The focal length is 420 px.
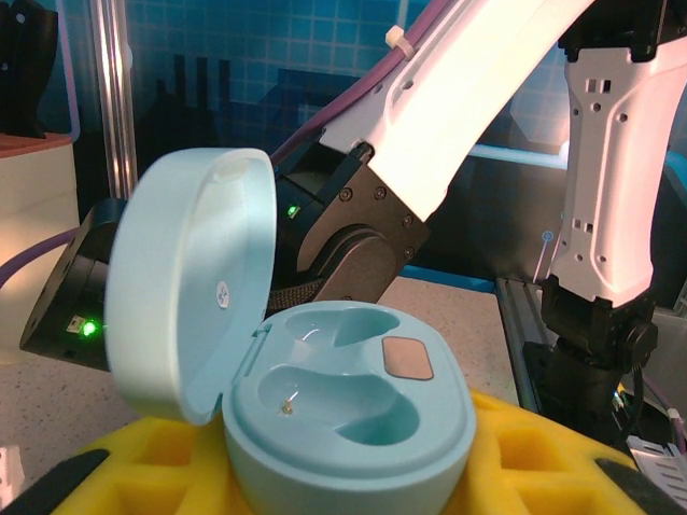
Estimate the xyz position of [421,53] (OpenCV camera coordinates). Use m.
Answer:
(0.036, -0.095, 0.194)

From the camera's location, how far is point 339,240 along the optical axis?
0.589ft

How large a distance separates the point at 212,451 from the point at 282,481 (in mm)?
16

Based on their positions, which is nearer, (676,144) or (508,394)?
(508,394)

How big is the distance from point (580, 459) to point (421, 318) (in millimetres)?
513

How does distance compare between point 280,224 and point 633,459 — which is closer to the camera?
point 280,224

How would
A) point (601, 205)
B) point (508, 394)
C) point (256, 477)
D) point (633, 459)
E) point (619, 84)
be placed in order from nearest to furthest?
point (256, 477)
point (619, 84)
point (601, 205)
point (633, 459)
point (508, 394)

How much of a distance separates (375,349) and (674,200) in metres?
0.712

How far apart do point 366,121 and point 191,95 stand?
25.82 inches

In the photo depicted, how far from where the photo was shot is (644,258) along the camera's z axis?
33.1cm

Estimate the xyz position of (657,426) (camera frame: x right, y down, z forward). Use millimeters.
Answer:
(315, 169, 417)

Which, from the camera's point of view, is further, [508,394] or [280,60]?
[280,60]

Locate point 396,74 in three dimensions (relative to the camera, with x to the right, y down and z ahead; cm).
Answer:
(2.5, -8.6, 19.7)

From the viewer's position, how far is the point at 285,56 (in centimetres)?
68.3

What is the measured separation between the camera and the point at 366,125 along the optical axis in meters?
0.193

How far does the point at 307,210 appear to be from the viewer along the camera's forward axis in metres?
0.186

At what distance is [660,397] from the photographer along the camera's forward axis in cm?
45.2

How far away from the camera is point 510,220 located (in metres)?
0.685

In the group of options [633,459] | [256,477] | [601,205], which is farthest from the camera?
[633,459]

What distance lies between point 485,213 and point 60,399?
61.5 centimetres

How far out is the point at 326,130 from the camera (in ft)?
0.722

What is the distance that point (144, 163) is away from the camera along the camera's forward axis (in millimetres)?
812

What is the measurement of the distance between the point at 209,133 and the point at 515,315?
0.601m
